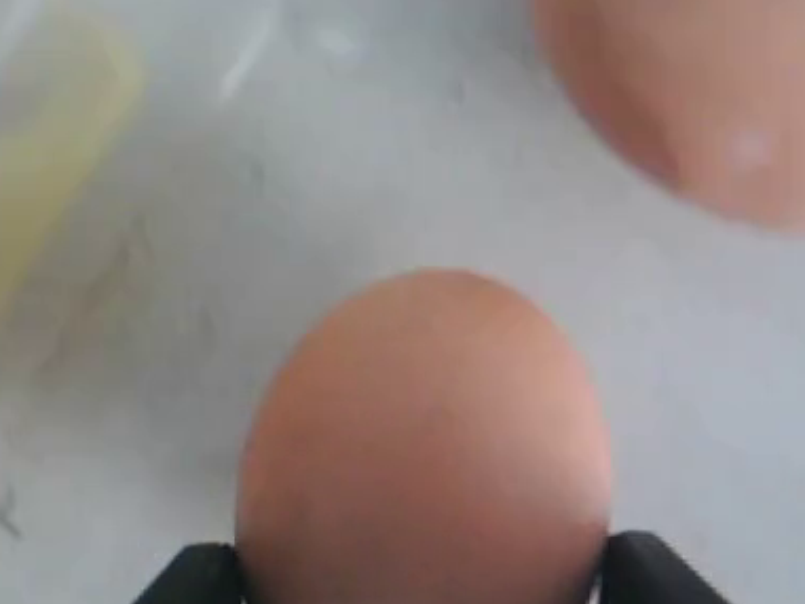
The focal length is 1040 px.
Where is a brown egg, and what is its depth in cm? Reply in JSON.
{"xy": [423, 482], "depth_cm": 10.3}
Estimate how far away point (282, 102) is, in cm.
14.6
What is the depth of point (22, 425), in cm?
15.4
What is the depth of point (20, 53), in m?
0.15
